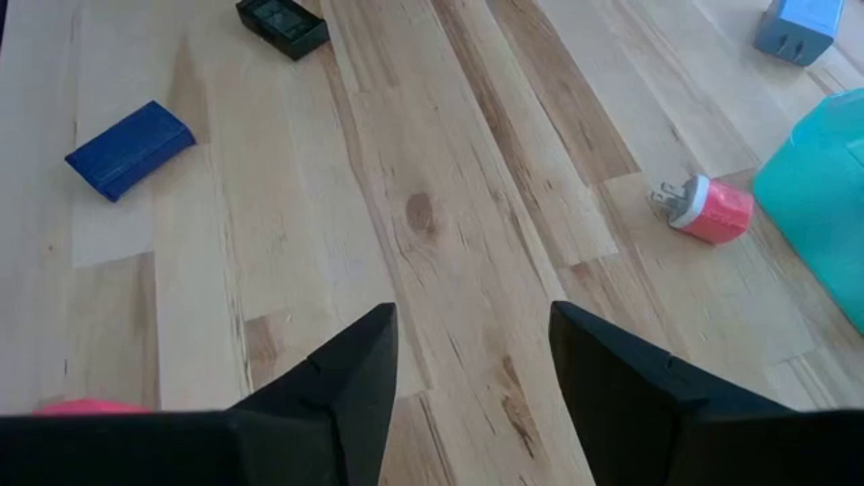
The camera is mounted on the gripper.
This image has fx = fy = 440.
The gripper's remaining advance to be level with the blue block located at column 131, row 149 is 17 cm.
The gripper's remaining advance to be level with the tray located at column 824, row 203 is 14 cm.
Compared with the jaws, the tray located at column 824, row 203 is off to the right.
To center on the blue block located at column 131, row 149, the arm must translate left.
